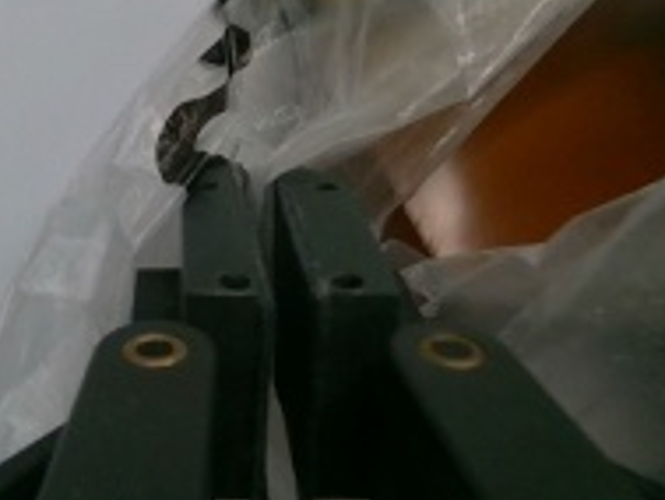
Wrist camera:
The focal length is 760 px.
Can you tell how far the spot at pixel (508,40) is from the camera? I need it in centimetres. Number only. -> 11.2
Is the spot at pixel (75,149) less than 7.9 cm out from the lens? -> No
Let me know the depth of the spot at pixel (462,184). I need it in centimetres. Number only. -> 14.0
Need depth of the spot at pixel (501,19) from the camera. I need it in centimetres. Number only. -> 11.1
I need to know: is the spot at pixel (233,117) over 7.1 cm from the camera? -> Yes
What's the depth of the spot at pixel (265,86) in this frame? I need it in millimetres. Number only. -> 116
